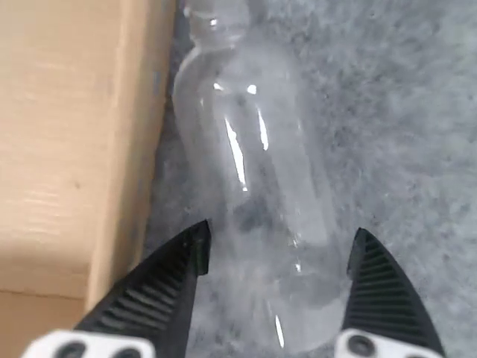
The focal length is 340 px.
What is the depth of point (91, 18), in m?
0.115
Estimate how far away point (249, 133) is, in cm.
11.7
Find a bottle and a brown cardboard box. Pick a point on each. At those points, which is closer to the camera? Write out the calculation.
Bottle: pixel (277, 264), depth ≈ 14.3 cm
Brown cardboard box: pixel (83, 63), depth ≈ 11.8 cm
Depths: 11.8 < 14.3
Closer: brown cardboard box
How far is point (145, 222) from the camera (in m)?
0.128
